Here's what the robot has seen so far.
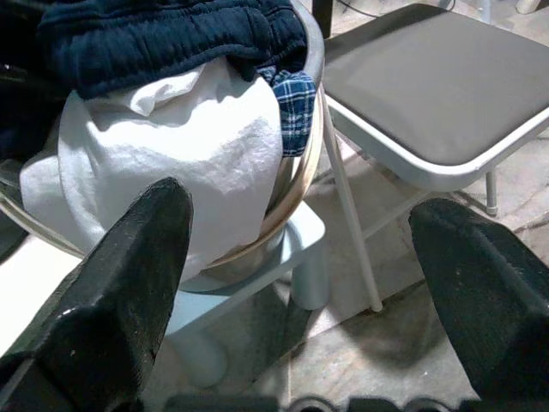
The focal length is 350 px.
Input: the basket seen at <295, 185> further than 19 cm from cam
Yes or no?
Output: yes
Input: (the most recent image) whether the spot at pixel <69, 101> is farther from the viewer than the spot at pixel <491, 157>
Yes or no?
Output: no
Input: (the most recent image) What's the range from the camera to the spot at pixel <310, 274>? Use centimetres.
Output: roughly 68.5 cm
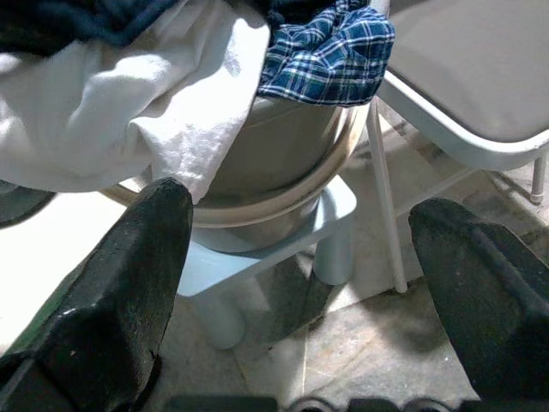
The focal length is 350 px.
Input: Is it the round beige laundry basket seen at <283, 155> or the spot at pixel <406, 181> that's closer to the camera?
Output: the round beige laundry basket seen at <283, 155>
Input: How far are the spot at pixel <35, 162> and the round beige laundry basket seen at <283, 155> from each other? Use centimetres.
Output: roughly 17.0 cm
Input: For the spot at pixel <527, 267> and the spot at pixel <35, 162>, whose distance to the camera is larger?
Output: the spot at pixel <35, 162>
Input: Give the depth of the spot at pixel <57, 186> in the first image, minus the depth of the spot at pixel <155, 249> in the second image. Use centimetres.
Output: 14.4 cm
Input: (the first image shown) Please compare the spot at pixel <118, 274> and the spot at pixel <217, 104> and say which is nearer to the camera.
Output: the spot at pixel <118, 274>
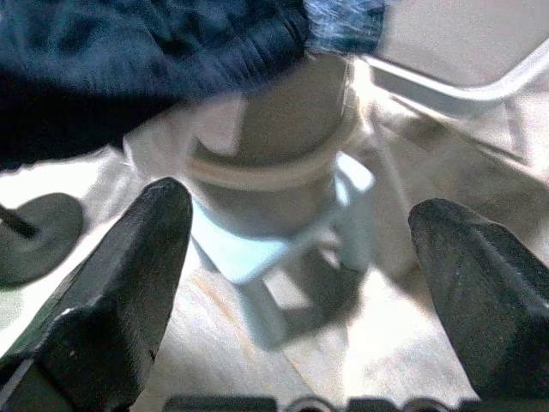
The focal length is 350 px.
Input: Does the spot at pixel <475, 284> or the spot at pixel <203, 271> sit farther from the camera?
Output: the spot at pixel <203, 271>
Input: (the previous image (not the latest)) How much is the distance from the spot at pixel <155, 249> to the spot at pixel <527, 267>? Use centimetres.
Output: roughly 7.3 cm
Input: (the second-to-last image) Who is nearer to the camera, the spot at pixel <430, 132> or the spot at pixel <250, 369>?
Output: the spot at pixel <430, 132>
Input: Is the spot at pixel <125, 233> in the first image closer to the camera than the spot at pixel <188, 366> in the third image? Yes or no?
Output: yes
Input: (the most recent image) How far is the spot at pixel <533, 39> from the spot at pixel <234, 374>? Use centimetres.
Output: roughly 80.5 cm
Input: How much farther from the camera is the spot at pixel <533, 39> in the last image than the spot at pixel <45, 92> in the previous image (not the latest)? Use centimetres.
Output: 36.5 cm
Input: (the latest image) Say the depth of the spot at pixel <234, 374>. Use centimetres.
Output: roughly 72.2 cm
